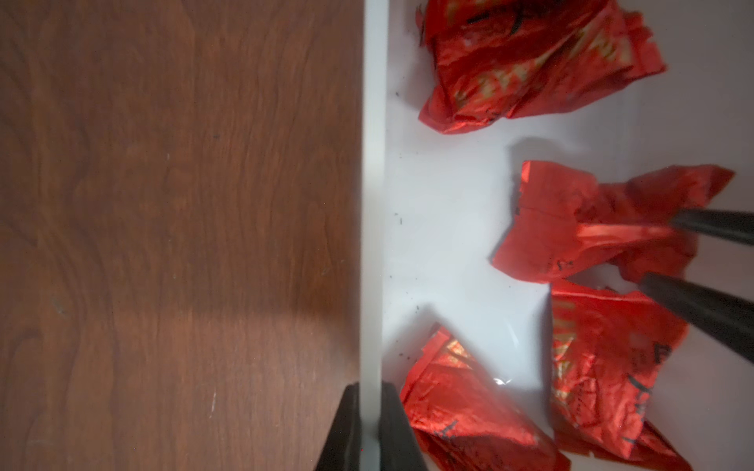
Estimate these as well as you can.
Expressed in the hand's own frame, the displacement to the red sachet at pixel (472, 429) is 4.9 cm right, 5.0 cm down and 1.4 cm forward.
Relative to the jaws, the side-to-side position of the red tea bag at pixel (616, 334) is 12.7 cm right.
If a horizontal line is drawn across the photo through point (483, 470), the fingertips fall above it.
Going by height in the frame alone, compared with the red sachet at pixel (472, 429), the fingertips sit higher.
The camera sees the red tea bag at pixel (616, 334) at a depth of 13.7 cm.
